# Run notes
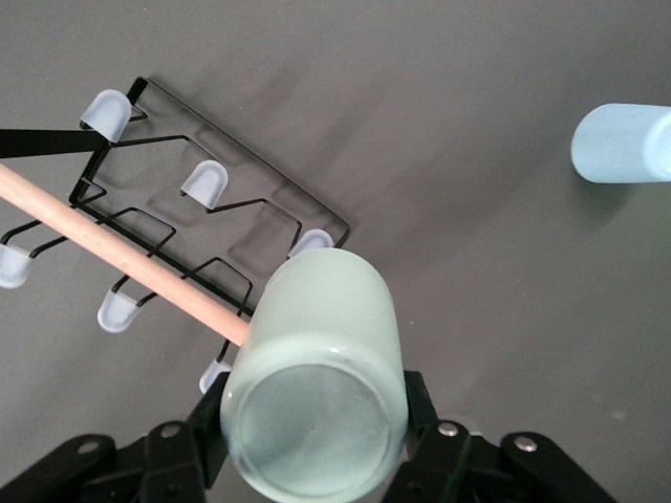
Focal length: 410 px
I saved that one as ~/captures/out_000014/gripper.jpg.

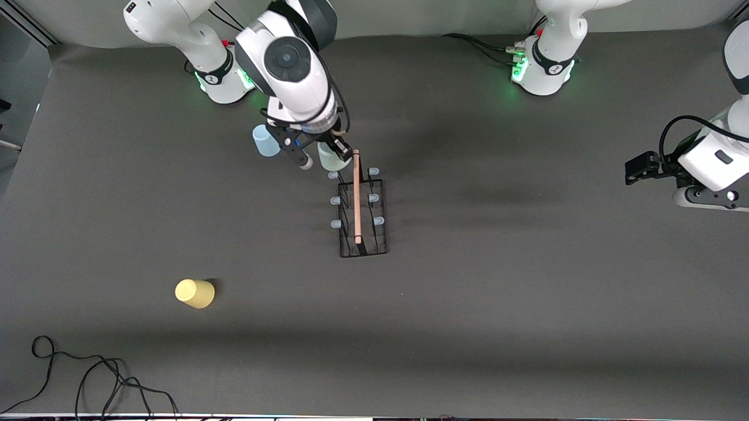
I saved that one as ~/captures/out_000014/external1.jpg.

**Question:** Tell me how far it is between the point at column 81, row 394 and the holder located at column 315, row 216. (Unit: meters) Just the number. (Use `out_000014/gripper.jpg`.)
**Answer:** 0.308

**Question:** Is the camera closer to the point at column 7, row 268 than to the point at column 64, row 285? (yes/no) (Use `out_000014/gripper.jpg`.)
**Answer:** yes

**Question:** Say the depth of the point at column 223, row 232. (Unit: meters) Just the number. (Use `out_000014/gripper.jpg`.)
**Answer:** 0.388

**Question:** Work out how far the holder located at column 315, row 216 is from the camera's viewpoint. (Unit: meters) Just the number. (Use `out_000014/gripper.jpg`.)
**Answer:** 0.391

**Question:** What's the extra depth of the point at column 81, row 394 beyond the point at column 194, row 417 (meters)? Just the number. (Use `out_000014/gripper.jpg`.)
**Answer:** 0.296

